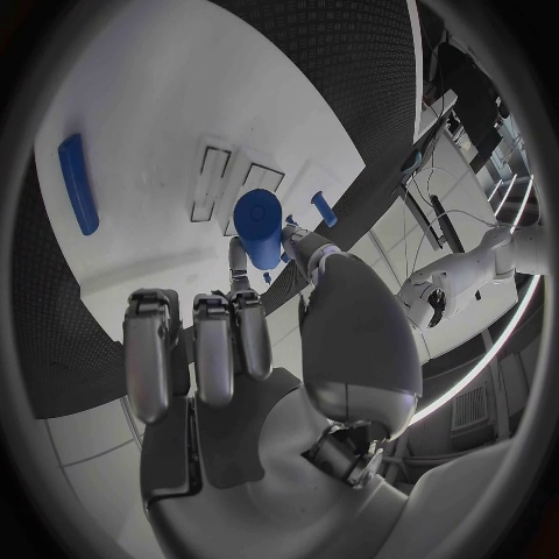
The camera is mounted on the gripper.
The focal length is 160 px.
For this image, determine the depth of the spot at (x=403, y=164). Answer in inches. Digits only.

14.8

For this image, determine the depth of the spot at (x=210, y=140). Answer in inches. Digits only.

3.4

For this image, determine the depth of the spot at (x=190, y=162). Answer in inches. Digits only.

3.6

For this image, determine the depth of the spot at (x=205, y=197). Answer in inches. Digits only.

4.3

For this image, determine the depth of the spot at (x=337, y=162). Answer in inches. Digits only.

7.3

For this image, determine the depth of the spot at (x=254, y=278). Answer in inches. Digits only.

13.1

